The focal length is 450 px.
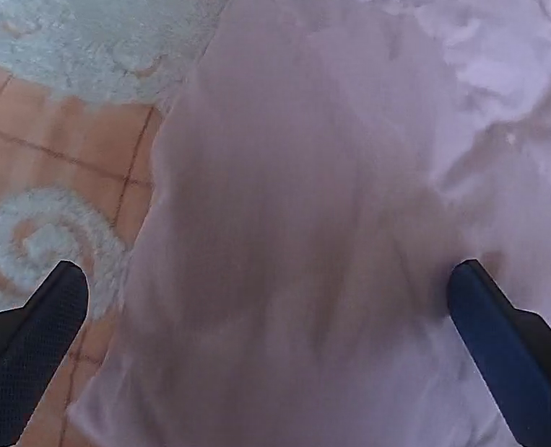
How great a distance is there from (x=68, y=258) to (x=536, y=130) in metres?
0.193

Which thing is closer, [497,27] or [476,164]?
[476,164]

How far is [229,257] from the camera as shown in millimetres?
108

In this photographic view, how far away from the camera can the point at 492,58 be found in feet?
0.514

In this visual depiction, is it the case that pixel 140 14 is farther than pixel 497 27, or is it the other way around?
pixel 140 14

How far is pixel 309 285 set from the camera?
0.109 metres

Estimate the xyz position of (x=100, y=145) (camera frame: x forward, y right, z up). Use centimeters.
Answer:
(19.4, -8.1, 3.4)

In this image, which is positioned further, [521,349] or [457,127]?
[457,127]

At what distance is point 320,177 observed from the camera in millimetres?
114

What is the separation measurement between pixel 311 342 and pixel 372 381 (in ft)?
0.066

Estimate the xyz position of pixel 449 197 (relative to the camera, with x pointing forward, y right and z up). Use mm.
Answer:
(122, 50, 6)

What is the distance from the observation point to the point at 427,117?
13.1 cm

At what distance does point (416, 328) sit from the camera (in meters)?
0.110

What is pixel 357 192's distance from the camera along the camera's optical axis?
0.377ft

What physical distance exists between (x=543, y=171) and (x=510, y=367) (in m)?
0.088

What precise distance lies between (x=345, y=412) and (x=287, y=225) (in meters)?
0.051

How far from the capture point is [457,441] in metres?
0.109

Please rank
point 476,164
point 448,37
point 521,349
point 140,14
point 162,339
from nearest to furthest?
point 521,349
point 162,339
point 476,164
point 448,37
point 140,14

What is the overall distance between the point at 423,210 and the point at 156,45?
178 millimetres

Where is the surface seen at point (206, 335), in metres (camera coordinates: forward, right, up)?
(0.106, -0.017, -0.028)

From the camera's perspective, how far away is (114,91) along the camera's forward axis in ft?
0.676

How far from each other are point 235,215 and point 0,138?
0.451 feet

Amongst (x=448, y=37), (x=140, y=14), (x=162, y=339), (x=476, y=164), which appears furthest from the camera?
(x=140, y=14)
